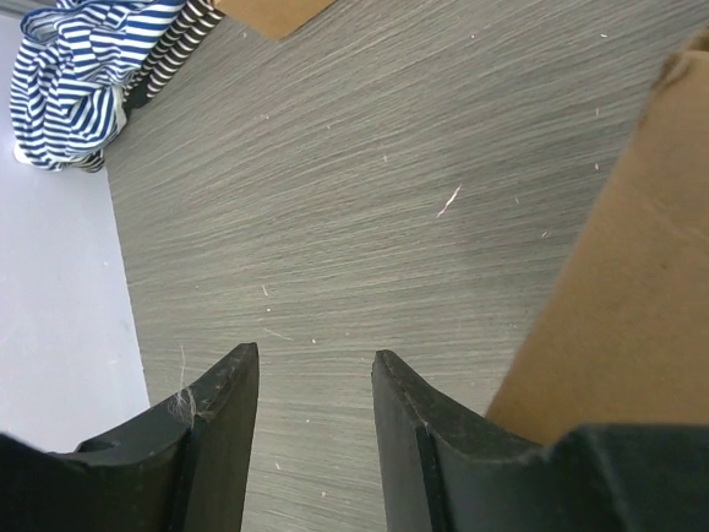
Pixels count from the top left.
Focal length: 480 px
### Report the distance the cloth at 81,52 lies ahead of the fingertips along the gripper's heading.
About 13 in.

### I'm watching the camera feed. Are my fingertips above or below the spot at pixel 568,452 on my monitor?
Above.

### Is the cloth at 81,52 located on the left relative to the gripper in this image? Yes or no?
Yes.

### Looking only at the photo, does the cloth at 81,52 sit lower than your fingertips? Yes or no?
No.

